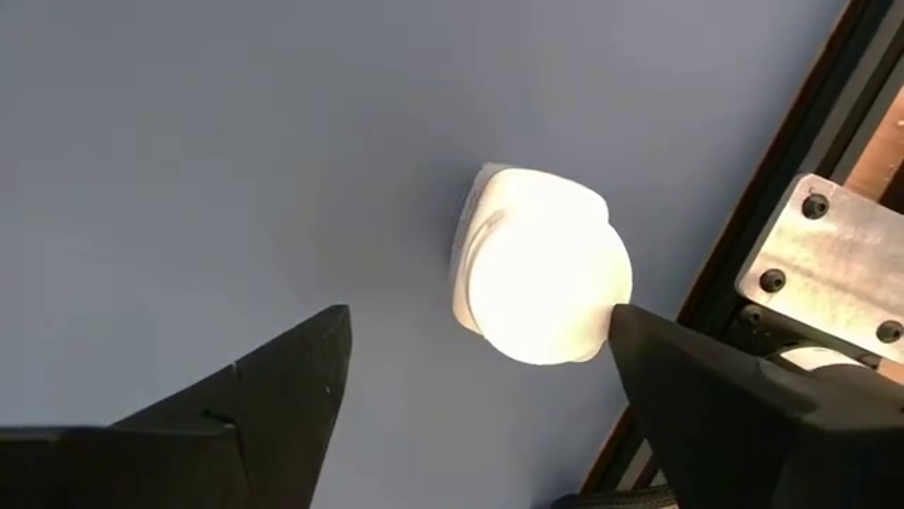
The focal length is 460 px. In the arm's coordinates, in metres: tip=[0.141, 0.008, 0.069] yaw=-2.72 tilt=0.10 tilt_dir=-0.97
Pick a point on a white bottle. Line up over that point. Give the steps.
White bottle: pixel (541, 263)
Spot straight below the gripper: (492, 328)
Error right in the image: about 0.010 m
Error up in the image: about 0.017 m
Image right, in the arm's axes = (cos(yaw), sin(yaw)) = (cos(-2.72), sin(-2.72)) = (-0.912, -0.409)
Image up, in the arm's axes = (-sin(yaw), cos(yaw)) = (0.409, -0.912)
Move = error right * image right + error up * image up = 0.010 * (-0.912, -0.409) + 0.017 * (0.409, -0.912) = (-0.002, -0.020) m
Goal = tip + move = (0.141, 0.008) + (-0.002, -0.020) = (0.139, -0.012) m
Distance to move = sqrt((-0.002)^2 + (-0.020)^2) = 0.02010 m
Lined up before moving (within 0.02 m)? 0.02010 >= 0.02, so no
